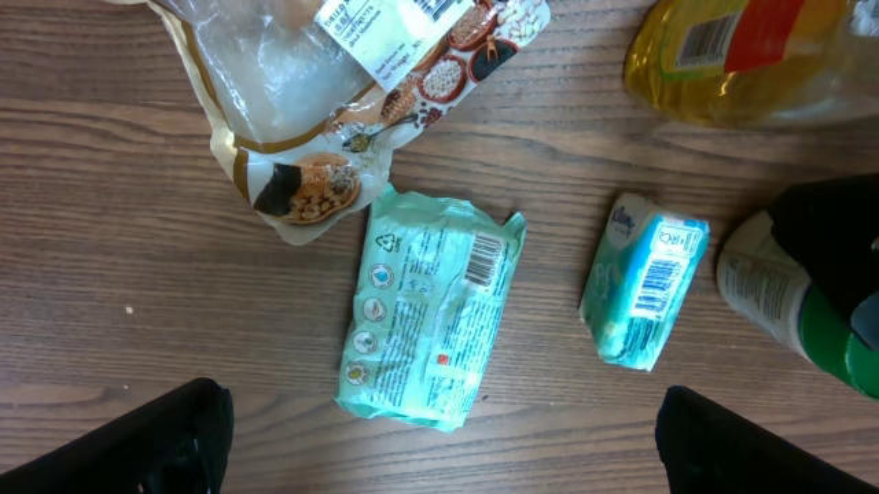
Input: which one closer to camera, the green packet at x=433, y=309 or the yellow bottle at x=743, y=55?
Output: the yellow bottle
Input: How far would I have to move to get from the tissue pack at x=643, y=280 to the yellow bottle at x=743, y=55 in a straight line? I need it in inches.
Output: 3.7 in
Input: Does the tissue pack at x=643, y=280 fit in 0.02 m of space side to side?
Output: no
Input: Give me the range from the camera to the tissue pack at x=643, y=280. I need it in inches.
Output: 7.7 in
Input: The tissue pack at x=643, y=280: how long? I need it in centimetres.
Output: 7.5 cm
